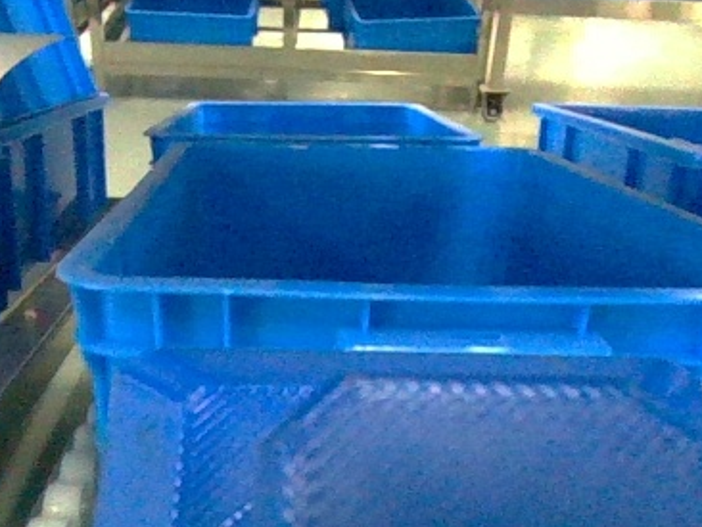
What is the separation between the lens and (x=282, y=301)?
0.933 feet

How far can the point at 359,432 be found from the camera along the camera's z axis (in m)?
0.086

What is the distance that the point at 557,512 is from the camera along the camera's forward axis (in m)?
0.081

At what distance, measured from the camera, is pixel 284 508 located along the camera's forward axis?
0.078 metres

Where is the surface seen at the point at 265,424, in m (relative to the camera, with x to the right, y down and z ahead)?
(-0.010, 0.018, 0.086)

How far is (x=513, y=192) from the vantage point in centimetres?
70.3

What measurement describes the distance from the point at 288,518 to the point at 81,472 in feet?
1.379

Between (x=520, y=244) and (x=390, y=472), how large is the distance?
0.623 metres

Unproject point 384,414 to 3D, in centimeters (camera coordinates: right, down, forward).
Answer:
(0.4, 1.7, 8.8)

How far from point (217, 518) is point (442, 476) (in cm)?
2.5

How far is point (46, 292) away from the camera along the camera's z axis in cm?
69.1

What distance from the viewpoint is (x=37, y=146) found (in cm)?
76.7

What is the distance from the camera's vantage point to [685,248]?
17.40 inches

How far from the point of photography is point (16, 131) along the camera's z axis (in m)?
0.700

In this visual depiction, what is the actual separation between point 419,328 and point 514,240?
424 mm

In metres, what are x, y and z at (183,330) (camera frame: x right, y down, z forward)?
(-0.063, 0.025, 0.288)
